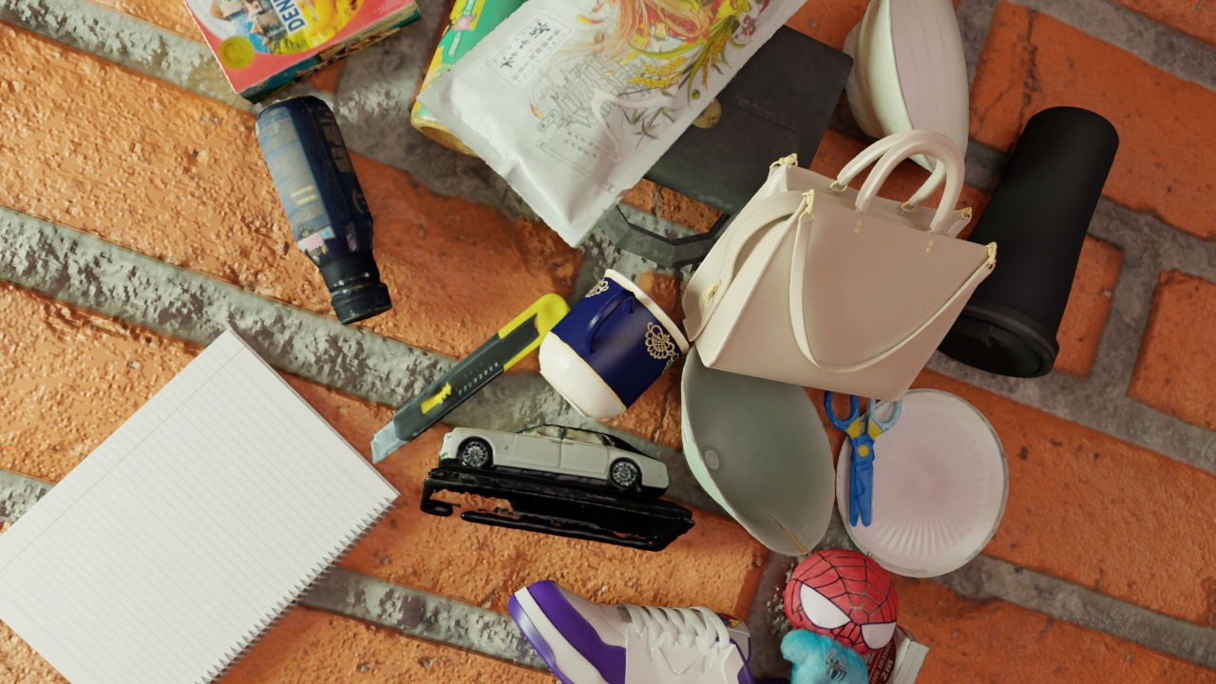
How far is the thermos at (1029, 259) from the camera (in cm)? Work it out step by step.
Edges: (1067, 106), (990, 372)
True span across the view: about 22.4 cm
Apparent span = sqrt((1067 - 990)^2 + (372 - 106)^2) = 277 px
Focal length: about 870 px
Depth = focal length * true span / apparent span = 870 * 22.4 / 277 = 70.4 cm
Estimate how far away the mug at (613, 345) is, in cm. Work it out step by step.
Edges: (654, 301), (561, 396)
True span across the view: about 9.7 cm
Apparent span = sqrt((654 - 561)^2 + (396 - 301)^2) = 133 px
Depth = focal length * true span / apparent span = 870 * 9.7 / 133 = 63.5 cm
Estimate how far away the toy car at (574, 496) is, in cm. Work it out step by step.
Edges: (423, 480), (694, 524)
True span across the view: about 20.3 cm
Apparent span = sqrt((694 - 423)^2 + (524 - 480)^2) = 275 px
Depth = focal length * true span / apparent span = 870 * 20.3 / 275 = 64.2 cm
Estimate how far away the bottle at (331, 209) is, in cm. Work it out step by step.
Edges: (285, 100), (367, 319)
True span across the view: about 16.7 cm
Apparent span = sqrt((367 - 285)^2 + (319 - 100)^2) = 234 px
Depth = focal length * true span / apparent span = 870 * 16.7 / 234 = 62.1 cm
